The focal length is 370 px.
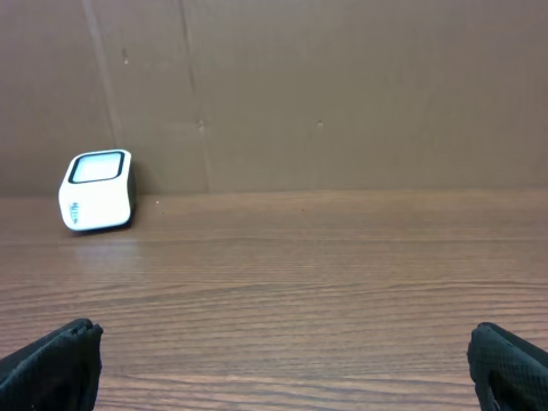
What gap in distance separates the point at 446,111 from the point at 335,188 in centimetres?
21.6

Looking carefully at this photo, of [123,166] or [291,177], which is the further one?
[291,177]

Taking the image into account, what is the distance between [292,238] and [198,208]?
183 millimetres

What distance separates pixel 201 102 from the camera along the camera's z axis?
1.943ft

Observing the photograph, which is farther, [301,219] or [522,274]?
[301,219]

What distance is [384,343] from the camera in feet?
1.062

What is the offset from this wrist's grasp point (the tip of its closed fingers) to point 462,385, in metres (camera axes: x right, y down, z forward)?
(0.143, 0.106, 0.185)

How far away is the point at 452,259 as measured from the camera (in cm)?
42.8

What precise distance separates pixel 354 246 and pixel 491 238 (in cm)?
18.0

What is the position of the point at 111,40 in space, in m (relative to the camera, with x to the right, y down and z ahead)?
(-0.243, -0.247, 0.563)

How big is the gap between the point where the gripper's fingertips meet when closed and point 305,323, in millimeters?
271

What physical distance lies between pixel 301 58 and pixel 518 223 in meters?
0.390

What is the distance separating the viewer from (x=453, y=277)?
0.399 metres

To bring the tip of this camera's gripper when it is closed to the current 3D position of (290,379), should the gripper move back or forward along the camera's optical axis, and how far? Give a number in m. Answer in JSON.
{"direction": "forward", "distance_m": 0.204}

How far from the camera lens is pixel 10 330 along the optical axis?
14.71 inches

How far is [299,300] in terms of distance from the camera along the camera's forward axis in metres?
0.384

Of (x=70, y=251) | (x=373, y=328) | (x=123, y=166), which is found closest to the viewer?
(x=373, y=328)

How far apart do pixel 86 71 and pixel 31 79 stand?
94 millimetres

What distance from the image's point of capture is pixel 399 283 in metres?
0.396

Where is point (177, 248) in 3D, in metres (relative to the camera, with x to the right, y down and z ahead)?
(-0.126, 0.056, 0.494)

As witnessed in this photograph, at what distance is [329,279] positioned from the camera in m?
0.412

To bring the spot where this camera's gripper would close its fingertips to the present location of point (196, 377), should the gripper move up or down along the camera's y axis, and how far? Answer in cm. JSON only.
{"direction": "down", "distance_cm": 10.7}

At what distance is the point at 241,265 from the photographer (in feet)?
1.469

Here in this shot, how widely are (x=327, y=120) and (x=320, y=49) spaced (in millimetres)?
106

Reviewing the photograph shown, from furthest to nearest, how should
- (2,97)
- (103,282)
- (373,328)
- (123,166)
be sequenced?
(2,97) > (123,166) > (103,282) > (373,328)

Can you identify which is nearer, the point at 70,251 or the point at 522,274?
the point at 522,274

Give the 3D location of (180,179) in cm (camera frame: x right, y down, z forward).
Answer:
(-16.1, -4.5, 65.6)
